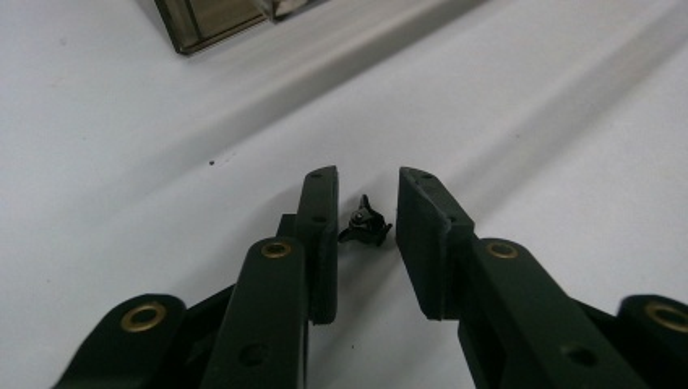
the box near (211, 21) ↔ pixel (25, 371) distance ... 0.118 m
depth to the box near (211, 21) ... 0.125 m
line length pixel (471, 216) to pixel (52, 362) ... 0.128 m
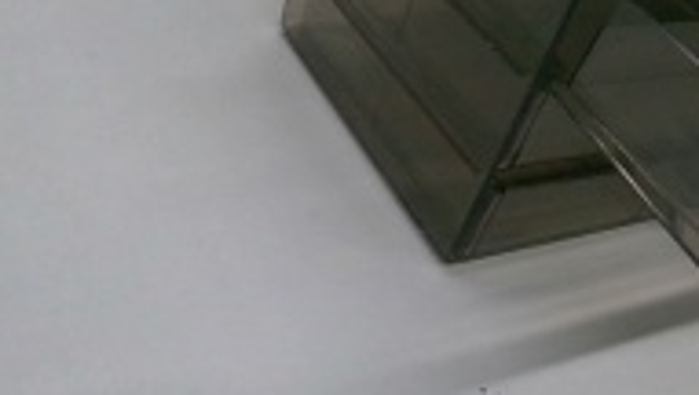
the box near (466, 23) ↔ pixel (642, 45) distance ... 0.055 m
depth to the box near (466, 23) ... 0.227 m
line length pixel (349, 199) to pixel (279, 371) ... 0.075 m
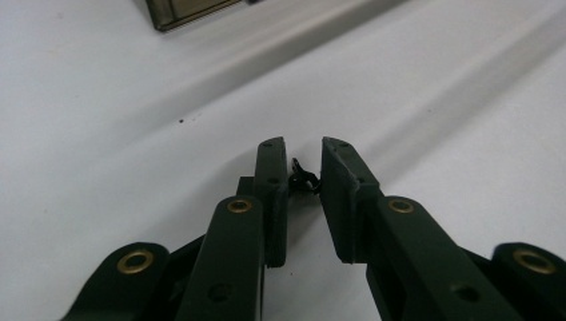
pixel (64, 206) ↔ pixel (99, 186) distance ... 0.013 m
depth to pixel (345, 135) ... 0.125 m
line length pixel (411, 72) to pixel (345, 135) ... 0.052 m
